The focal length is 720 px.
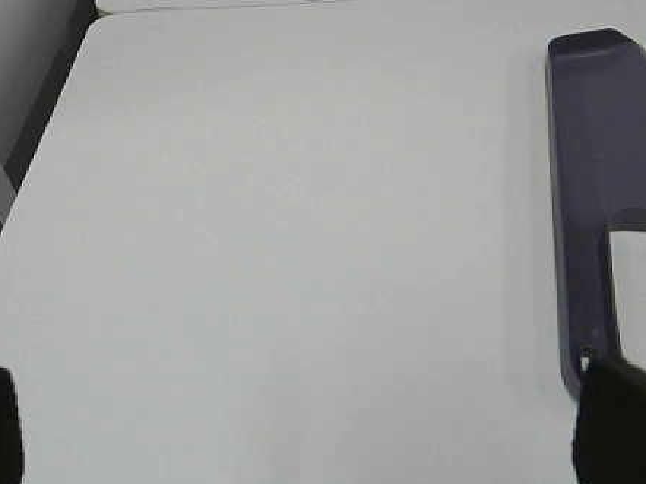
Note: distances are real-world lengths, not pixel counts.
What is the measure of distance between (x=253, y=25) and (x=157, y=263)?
269mm

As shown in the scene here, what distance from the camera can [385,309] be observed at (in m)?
0.44

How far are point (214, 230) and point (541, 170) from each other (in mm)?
230

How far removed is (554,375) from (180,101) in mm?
348

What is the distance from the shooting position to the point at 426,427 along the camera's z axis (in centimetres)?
39.0

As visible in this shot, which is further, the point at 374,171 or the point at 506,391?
the point at 374,171

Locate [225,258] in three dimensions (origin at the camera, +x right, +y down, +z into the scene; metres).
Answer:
(-0.064, 0.011, 0.470)

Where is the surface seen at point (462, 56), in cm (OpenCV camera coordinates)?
(11.4, -15.2, 59.1)

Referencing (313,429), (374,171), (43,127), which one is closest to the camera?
(313,429)

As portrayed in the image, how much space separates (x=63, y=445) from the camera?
1.290ft

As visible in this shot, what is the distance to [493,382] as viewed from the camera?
0.41 m

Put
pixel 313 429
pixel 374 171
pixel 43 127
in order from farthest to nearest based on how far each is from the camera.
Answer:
pixel 43 127
pixel 374 171
pixel 313 429

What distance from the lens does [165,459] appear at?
15.16 inches

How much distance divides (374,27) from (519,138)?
17.6 centimetres

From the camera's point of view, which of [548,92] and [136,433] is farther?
[548,92]

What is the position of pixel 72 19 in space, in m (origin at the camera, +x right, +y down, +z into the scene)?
(-0.276, -0.245, 0.784)

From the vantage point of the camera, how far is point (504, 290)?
0.45 metres

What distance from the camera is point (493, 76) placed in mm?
573

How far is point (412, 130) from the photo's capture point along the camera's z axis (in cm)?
53.9

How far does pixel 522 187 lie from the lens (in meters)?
0.50

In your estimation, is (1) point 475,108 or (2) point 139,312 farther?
(1) point 475,108

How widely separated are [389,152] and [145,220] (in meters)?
0.18

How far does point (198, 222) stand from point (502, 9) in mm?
335
